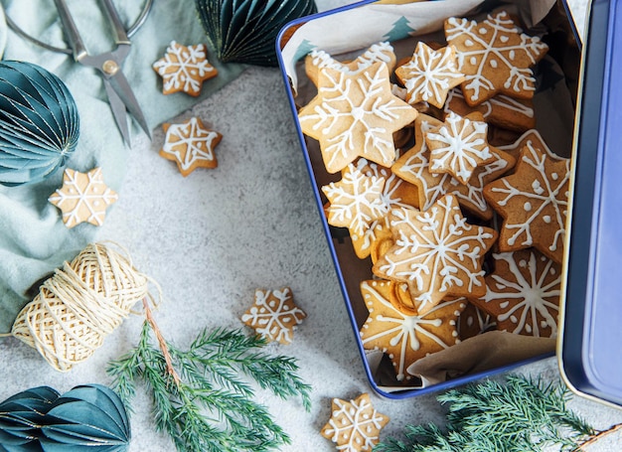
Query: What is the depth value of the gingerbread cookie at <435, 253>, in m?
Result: 0.579
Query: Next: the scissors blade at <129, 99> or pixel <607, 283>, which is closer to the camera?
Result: pixel <607, 283>
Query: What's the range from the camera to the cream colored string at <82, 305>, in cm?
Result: 58.5
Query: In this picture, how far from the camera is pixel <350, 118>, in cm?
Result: 58.6
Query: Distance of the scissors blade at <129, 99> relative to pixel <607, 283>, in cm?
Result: 30.4
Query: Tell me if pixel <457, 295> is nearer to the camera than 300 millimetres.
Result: no
